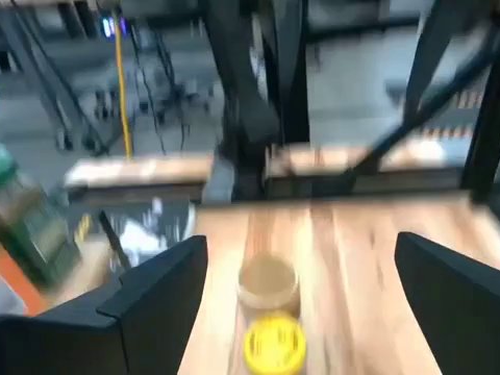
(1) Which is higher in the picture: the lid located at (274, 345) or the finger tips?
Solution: the finger tips
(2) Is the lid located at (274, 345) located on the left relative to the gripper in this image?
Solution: yes
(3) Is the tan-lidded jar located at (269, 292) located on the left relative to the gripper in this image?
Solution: yes
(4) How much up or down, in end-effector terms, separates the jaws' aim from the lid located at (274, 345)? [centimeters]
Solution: down: 14.0
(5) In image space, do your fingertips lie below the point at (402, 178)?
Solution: yes
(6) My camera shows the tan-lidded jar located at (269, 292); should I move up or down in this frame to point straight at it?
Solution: down
